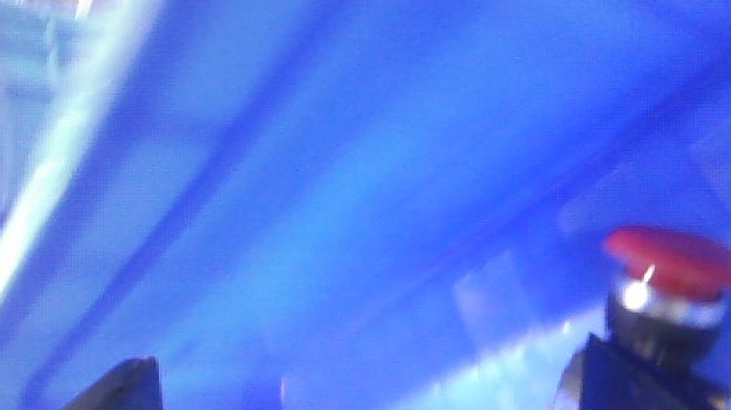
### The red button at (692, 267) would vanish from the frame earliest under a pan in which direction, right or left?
left

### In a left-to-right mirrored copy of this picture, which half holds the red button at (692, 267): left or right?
left

